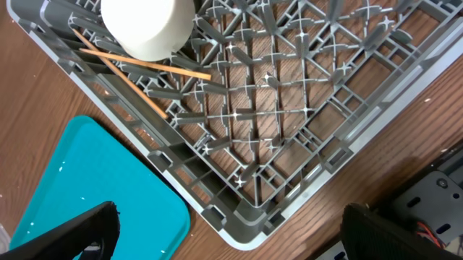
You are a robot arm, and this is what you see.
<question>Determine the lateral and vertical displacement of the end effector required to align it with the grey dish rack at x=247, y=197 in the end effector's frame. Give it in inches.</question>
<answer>1.0 inches to the right, then 6.4 inches down</answer>
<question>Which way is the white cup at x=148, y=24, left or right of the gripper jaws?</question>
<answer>left</answer>
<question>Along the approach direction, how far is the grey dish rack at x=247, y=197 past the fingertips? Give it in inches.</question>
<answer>7.9 inches</answer>
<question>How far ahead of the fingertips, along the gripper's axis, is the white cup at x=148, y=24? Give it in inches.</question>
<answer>9.1 inches</answer>
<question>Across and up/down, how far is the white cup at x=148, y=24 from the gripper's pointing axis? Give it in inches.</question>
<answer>3.9 inches to the left, then 2.7 inches up</answer>
